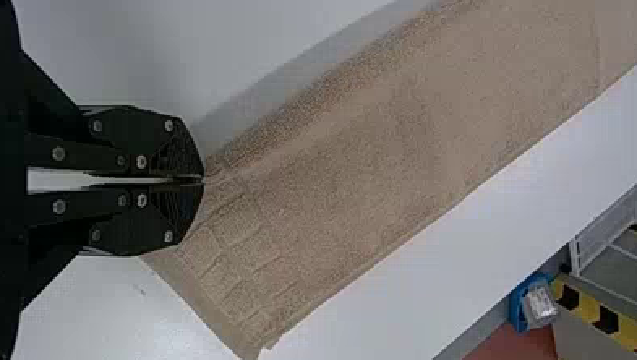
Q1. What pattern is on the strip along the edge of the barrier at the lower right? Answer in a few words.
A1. Yellow and black stripes

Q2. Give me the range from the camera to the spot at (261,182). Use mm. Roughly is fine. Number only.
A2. 236

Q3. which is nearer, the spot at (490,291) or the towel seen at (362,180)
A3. towel seen at (362,180)

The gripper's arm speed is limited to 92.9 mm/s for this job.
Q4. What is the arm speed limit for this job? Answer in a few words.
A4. 92.9 mm/s

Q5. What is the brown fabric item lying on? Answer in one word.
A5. Table

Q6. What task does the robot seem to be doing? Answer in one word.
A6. Folding

